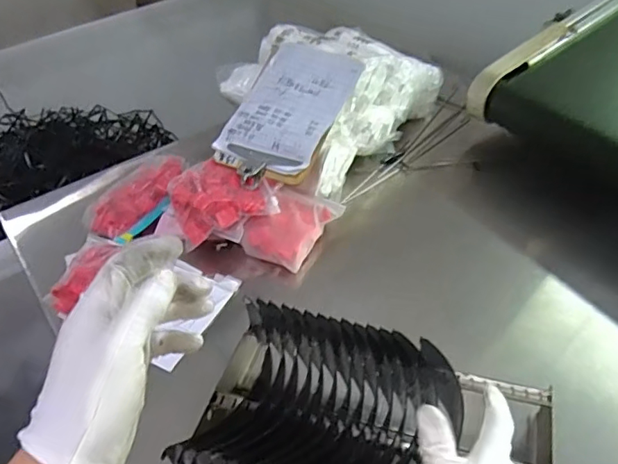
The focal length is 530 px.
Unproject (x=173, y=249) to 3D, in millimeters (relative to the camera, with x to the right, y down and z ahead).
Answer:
(-94, 12, 366)

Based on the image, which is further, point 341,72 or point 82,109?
point 82,109

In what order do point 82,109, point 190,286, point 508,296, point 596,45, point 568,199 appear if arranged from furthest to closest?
point 82,109 > point 596,45 > point 568,199 > point 508,296 > point 190,286

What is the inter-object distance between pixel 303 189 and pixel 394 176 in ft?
0.538

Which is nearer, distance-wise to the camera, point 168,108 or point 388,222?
point 388,222

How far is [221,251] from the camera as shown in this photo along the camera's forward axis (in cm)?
73.4

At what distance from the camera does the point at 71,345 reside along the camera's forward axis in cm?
29.9

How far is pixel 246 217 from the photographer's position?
70.2 cm

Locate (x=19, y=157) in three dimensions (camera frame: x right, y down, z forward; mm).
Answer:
(-653, -168, 1190)

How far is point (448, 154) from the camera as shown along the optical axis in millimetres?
866

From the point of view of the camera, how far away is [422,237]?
2.481 feet

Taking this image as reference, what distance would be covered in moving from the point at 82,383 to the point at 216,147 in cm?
50.1

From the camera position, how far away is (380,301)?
0.680 meters

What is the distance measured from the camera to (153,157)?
2.759ft

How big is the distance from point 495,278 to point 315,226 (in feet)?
0.794

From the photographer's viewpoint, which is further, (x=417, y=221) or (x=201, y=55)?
(x=201, y=55)

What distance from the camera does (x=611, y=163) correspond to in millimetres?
699

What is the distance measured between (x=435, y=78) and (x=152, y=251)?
26.70 inches

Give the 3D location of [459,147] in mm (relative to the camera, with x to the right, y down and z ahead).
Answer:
(250, -140, 879)

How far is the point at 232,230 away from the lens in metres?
0.700

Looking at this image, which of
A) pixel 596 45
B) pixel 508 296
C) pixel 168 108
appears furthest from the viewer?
pixel 168 108

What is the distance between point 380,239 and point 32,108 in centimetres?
109.2

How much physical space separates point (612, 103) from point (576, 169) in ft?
0.344
